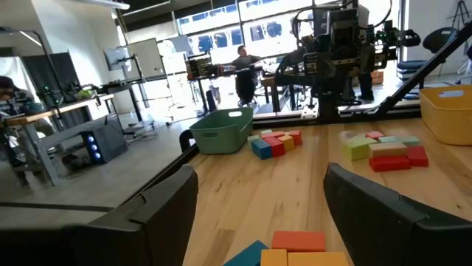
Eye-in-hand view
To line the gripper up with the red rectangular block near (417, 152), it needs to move 12.3 inches right.
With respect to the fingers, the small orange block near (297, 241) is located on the right.
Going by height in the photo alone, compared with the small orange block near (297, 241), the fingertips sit higher.
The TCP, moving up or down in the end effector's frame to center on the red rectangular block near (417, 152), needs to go 4.7 inches down.
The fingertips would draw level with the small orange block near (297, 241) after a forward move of 5.0 inches.
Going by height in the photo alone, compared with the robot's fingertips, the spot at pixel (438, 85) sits higher.
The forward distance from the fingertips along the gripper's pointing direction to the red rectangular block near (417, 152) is 11.6 inches.
